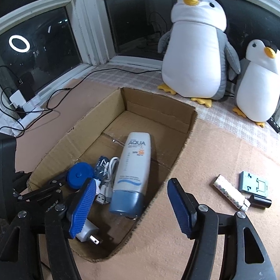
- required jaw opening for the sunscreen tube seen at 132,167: 4.7 centimeters
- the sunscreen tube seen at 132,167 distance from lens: 19.0 centimeters
